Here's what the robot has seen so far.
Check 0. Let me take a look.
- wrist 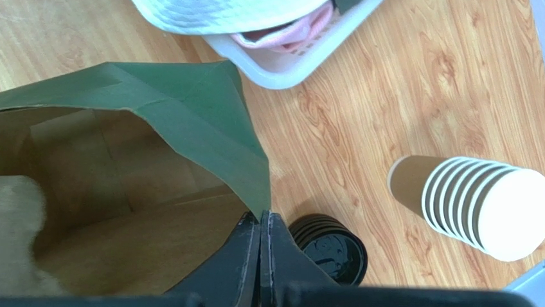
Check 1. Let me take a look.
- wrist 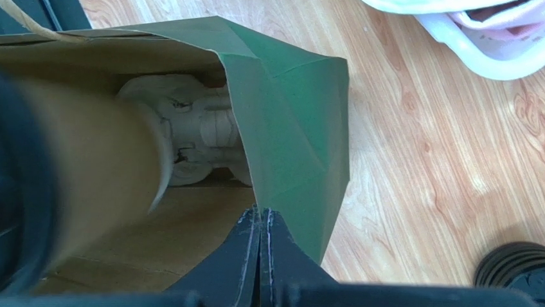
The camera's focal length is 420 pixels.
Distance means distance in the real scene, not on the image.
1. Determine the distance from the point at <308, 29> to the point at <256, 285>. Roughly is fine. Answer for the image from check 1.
I get 37 centimeters.
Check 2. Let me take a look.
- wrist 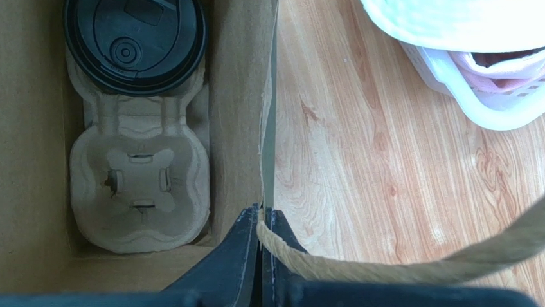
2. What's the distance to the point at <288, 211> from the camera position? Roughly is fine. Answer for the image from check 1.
Estimated at 16 centimeters.
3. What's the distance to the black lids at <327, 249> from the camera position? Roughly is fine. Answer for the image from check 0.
Estimated at 47 centimeters.
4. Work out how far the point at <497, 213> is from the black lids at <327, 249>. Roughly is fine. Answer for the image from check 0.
Somewhere around 18 centimeters.
